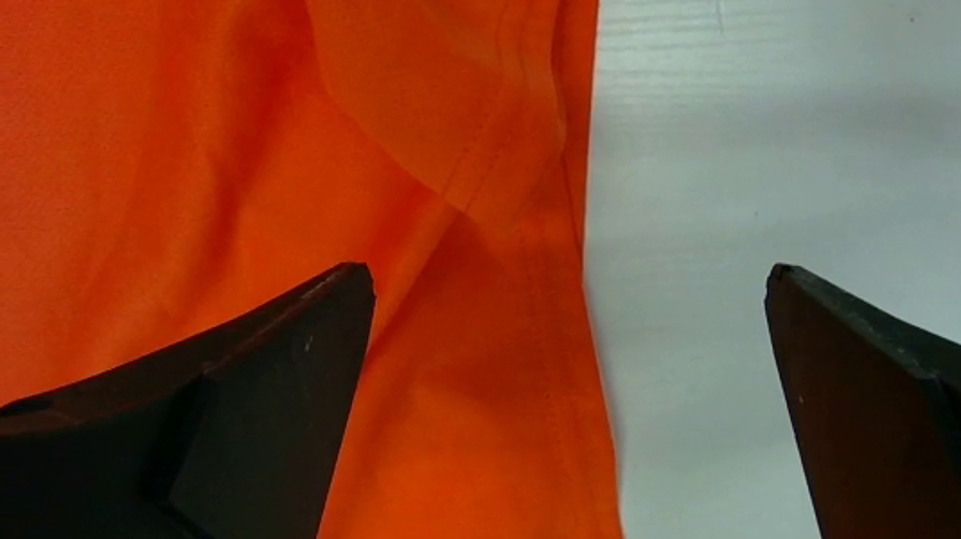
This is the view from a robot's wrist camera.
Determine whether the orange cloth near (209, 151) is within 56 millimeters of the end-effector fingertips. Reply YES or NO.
NO

